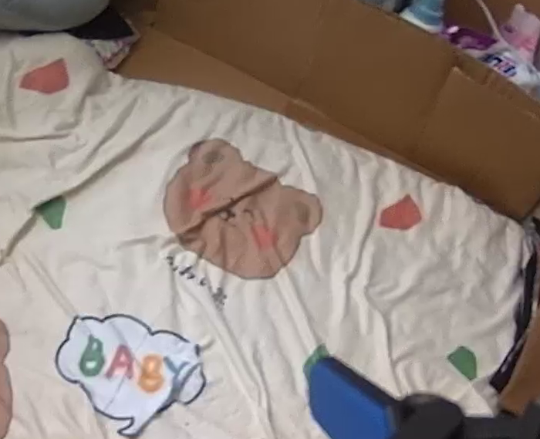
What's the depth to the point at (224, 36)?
38 inches
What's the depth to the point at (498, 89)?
31 inches
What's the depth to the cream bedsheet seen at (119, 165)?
29 inches
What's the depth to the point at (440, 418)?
4 inches
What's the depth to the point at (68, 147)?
29 inches
